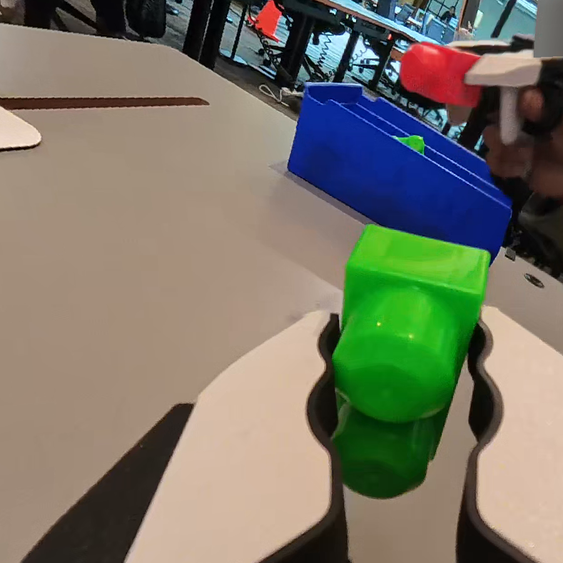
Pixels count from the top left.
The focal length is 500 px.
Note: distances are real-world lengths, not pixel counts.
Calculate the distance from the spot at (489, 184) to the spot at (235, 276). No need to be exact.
49 centimeters

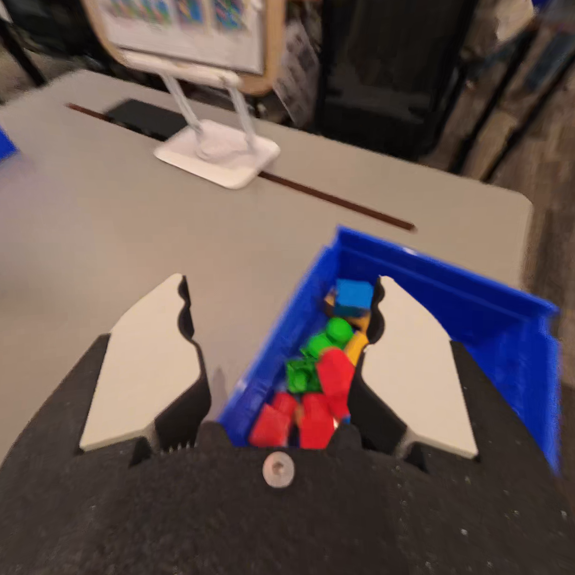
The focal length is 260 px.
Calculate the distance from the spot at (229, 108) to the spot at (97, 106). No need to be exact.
176 centimeters

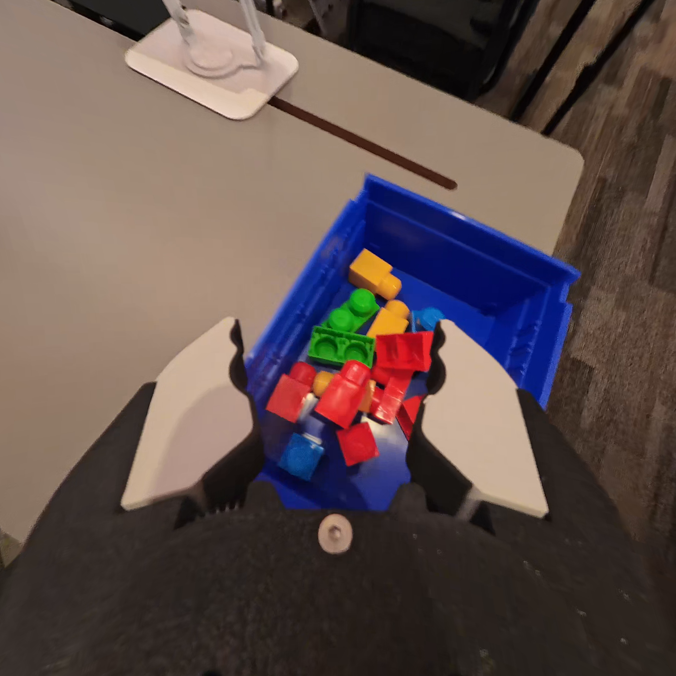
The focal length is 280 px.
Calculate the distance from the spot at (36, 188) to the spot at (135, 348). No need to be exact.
26 centimeters

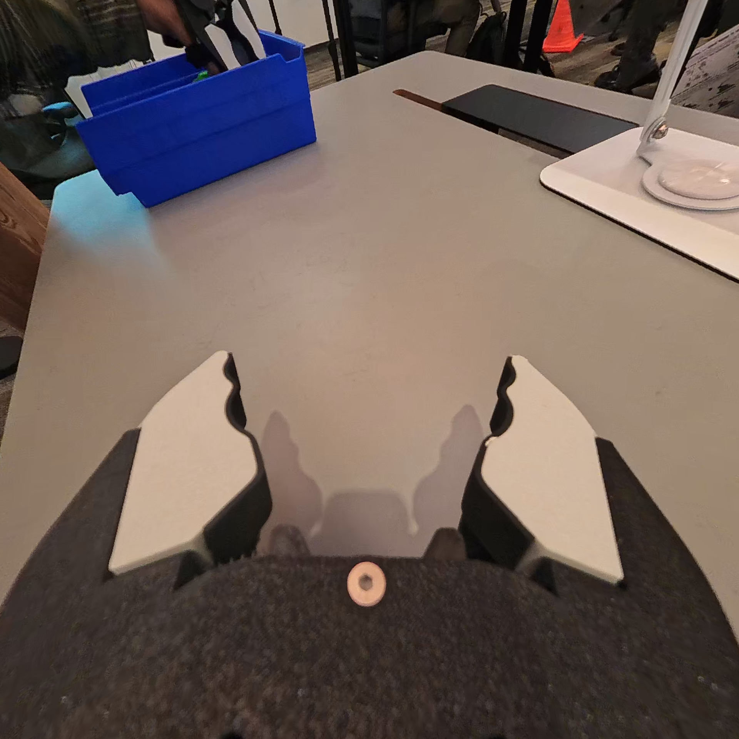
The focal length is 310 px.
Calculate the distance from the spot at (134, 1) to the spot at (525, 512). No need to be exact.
63 centimeters

